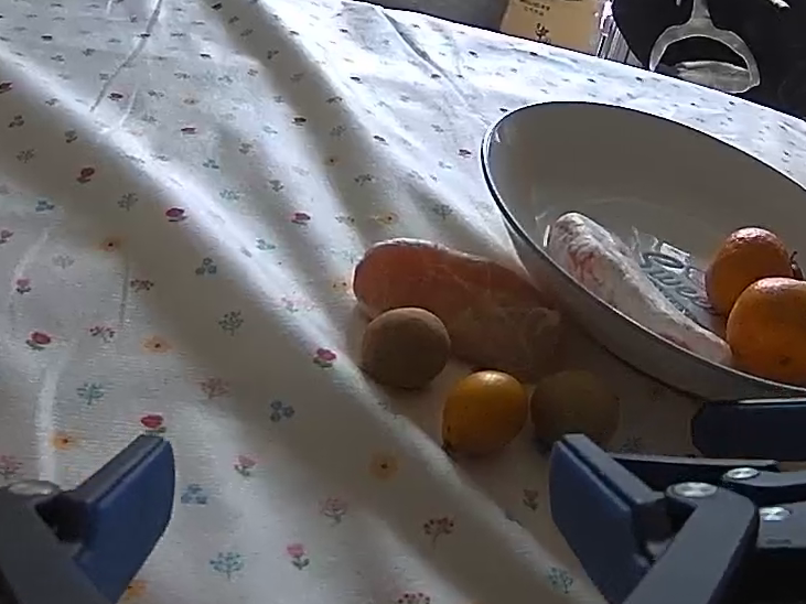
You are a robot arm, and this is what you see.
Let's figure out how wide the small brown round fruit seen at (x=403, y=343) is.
2.7 centimetres.
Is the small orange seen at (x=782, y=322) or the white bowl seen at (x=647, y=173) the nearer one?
The small orange.
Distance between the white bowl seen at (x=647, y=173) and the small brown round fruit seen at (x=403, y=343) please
20.1 centimetres.
